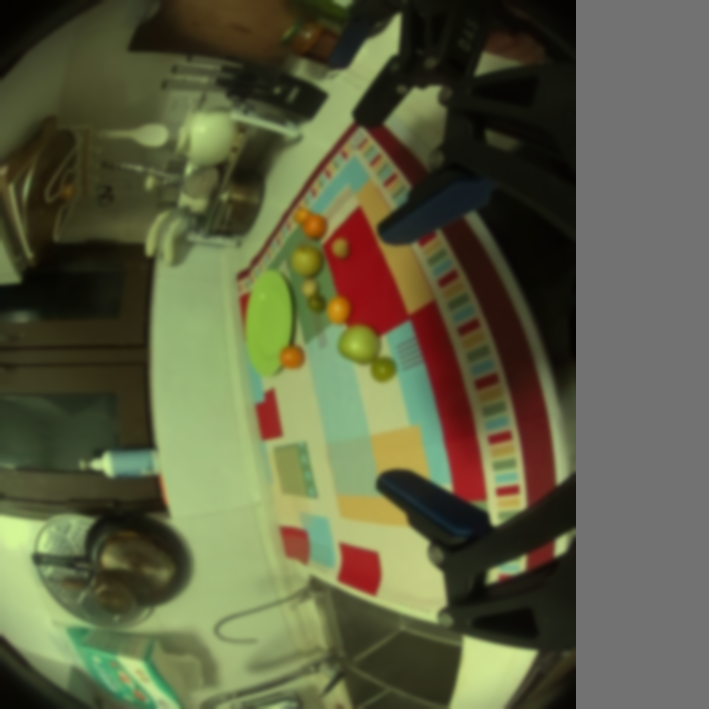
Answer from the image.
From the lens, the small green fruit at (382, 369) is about 294 millimetres away.
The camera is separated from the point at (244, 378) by 643 millimetres.
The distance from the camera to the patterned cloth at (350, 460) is 368 millimetres.
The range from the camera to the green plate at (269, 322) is 579 millimetres.
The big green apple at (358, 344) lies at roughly 303 millimetres from the camera.
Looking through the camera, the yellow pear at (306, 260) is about 398 millimetres away.
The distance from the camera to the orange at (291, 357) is 455 millimetres.
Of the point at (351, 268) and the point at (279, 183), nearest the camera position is the point at (351, 268).
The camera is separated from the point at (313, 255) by 398 millimetres.
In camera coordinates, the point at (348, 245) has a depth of 356 millimetres.
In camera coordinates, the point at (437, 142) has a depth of 215 millimetres.
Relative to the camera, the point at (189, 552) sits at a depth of 437 millimetres.
